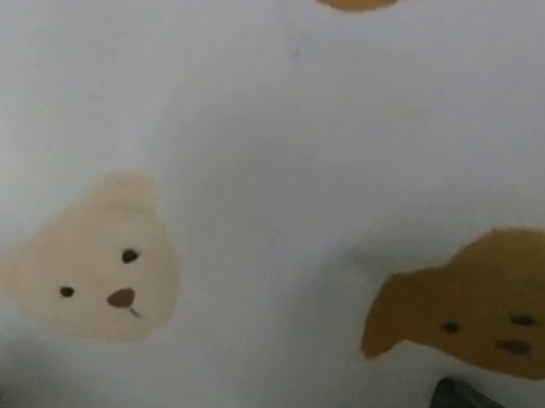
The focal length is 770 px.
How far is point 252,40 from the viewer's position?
136 mm

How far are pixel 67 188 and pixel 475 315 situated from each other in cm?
7.5

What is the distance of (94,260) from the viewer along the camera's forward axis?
0.136 meters

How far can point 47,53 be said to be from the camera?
144mm

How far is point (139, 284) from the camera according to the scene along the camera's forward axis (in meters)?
0.135

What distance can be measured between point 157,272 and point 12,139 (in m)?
0.038

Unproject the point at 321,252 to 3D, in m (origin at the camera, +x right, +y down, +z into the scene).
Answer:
(0.008, 0.008, 0.129)

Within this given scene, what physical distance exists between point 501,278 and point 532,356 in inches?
0.61

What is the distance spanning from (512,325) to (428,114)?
3.8 cm

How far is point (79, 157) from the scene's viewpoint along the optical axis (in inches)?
5.48

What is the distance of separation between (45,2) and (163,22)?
0.024 meters

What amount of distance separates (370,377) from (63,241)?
0.061m

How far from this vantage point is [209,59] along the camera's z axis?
0.450 feet

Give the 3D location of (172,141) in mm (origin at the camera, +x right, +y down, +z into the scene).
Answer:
(-18, -11, 136)

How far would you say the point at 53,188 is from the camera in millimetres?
139

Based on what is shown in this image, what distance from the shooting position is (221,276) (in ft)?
0.435

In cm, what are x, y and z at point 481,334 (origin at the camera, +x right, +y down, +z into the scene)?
(3.6, 2.2, 13.1)

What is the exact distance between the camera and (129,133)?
138 millimetres
